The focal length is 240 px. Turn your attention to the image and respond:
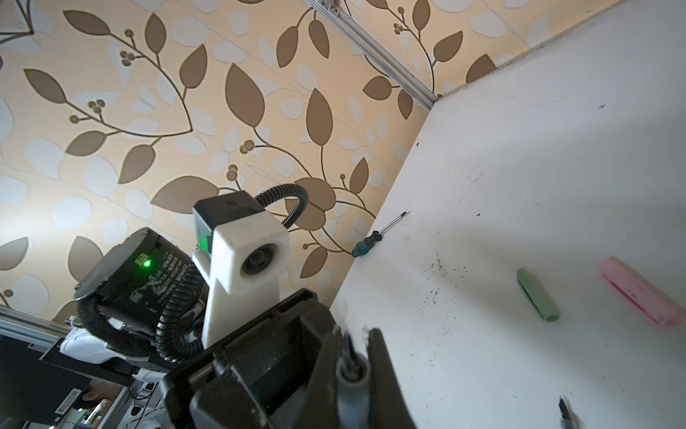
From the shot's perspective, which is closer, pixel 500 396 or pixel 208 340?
pixel 208 340

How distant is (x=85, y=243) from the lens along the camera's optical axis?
580 mm

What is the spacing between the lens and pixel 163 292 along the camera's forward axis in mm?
169

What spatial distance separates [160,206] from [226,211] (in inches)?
25.95

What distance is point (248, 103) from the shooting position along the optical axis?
661 millimetres

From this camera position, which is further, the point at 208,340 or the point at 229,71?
the point at 229,71

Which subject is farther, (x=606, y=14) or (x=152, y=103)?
(x=152, y=103)

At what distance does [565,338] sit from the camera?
0.739 ft

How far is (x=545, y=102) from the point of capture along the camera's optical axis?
381mm

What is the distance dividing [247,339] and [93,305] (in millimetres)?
106

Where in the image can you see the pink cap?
[638, 296]

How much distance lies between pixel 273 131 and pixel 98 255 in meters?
0.519

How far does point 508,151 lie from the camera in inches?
15.62

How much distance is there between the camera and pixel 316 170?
732mm

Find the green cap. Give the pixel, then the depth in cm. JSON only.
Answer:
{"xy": [538, 295], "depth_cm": 25.4}

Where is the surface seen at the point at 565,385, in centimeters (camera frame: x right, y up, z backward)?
(18.8, -14.6, -21.1)

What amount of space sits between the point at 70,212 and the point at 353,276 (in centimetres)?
69.7

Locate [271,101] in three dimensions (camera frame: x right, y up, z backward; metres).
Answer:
(-0.227, 0.283, -0.678)

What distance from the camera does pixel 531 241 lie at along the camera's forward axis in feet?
0.971
